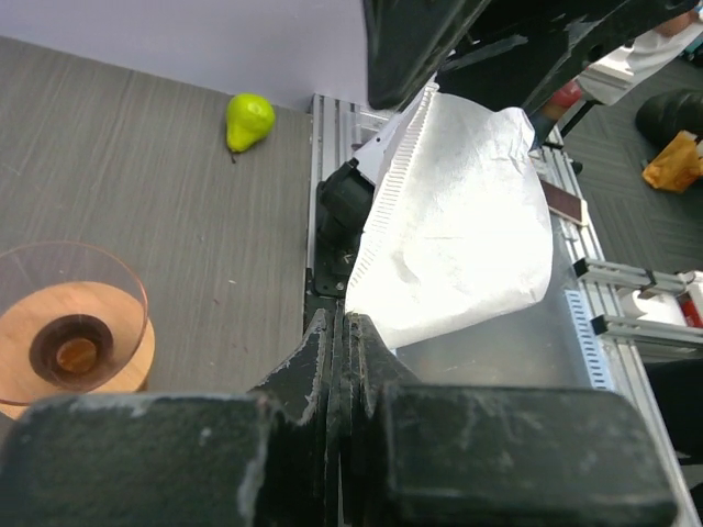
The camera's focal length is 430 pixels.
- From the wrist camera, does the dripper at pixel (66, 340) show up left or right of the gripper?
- Left
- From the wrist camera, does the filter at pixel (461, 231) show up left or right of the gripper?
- Right
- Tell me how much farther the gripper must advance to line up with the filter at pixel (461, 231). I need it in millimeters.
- 34 mm
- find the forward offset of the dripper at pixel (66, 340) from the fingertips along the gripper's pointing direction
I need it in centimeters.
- 9.7 cm
